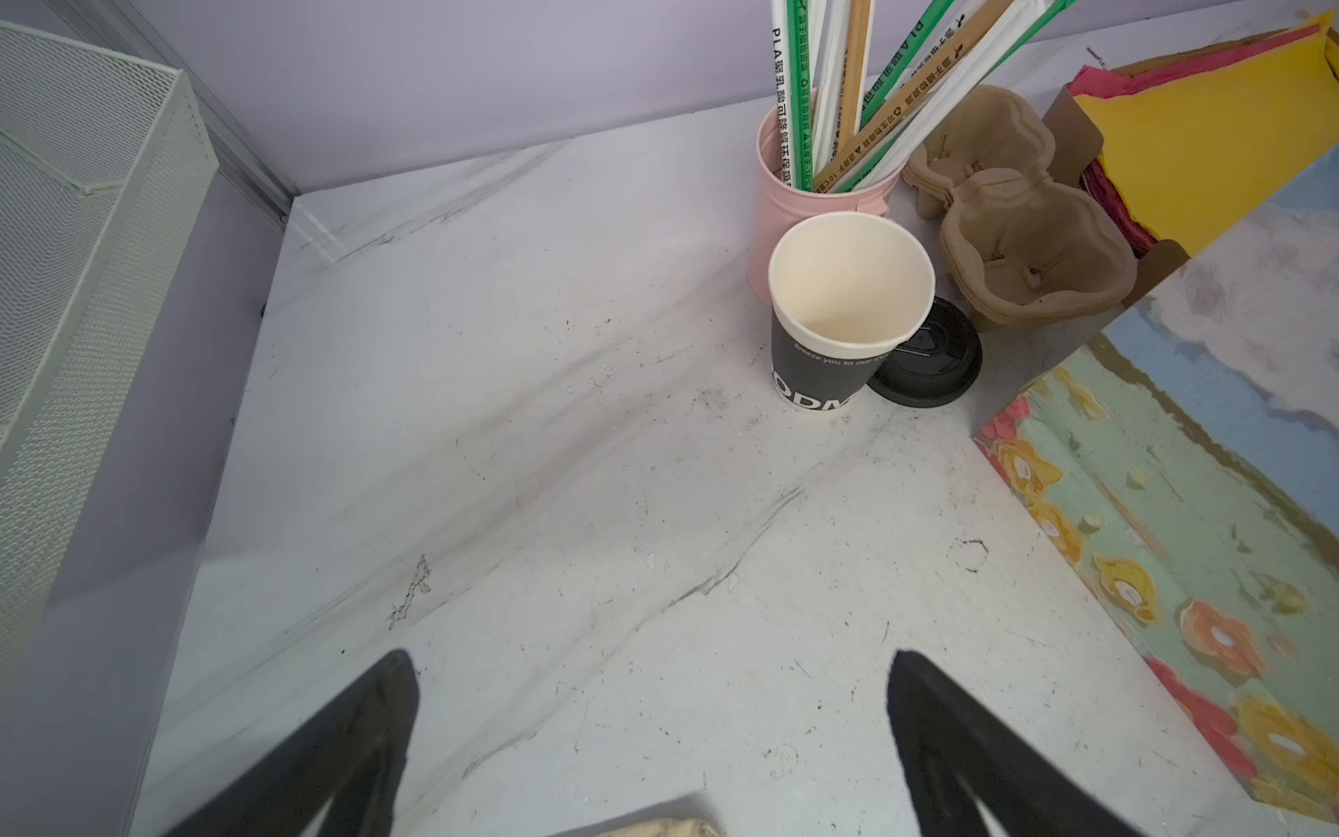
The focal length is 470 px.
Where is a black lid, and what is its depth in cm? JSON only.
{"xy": [927, 373], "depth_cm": 33.2}
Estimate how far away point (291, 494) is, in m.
0.375
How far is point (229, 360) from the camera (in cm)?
43.9
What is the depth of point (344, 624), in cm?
33.0
